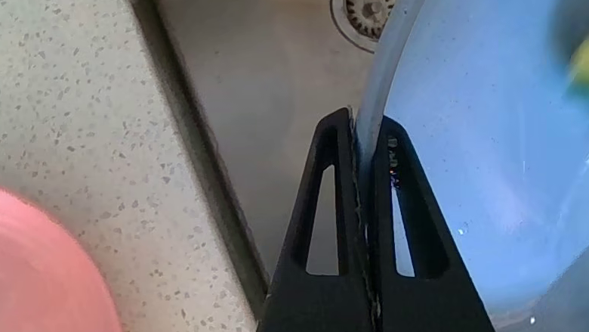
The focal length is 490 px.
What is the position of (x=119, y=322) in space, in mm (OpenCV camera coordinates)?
(-89, 80, 257)

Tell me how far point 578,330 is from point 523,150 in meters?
0.08

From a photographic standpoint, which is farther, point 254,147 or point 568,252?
point 254,147

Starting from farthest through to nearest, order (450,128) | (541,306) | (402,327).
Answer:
1. (541,306)
2. (450,128)
3. (402,327)

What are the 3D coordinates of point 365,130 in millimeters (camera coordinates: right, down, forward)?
(16, -8, 112)

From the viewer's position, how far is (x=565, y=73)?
6.54 inches

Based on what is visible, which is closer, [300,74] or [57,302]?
[57,302]

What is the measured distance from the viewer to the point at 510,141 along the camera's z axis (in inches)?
6.52

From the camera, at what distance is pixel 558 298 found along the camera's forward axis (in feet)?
0.64

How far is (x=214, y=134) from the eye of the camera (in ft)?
1.66

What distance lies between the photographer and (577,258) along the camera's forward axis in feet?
0.65

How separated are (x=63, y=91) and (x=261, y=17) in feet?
1.01

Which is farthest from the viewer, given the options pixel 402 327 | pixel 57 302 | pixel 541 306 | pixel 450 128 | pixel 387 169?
pixel 57 302

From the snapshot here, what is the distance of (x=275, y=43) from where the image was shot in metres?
0.54

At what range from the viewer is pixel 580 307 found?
19.5 centimetres

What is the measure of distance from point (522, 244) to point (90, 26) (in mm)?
261

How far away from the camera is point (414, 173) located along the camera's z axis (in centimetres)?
10.4

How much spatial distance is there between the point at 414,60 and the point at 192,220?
0.578ft

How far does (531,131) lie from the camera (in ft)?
0.55

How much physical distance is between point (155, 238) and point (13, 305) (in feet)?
0.25

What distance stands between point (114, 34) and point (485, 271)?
243 millimetres

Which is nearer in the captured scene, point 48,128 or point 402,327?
point 402,327

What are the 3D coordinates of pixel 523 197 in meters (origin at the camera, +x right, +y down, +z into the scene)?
(0.084, 0.011, 0.177)
